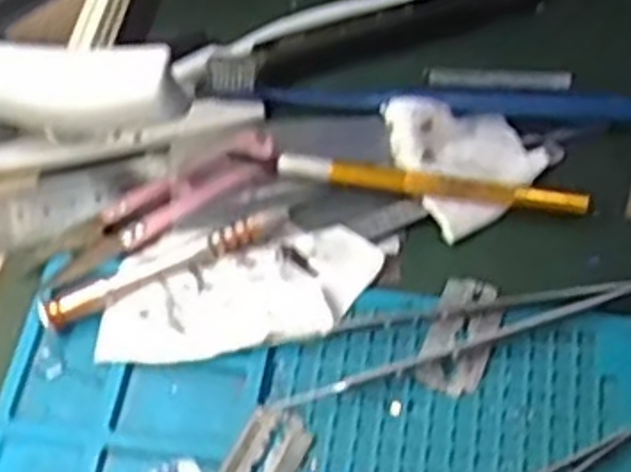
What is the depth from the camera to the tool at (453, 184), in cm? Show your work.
Opposite edges: (274, 163), (590, 207)
Actual size across the view ≈ 11.8 cm
Apparent size = √((590 − 274)² + (207 − 163)²) = 319 px
Focal length ≈ 1030 px
Depth = focal length × actual size / apparent size = 1030 × 11.8 / 319 = 38.1 cm
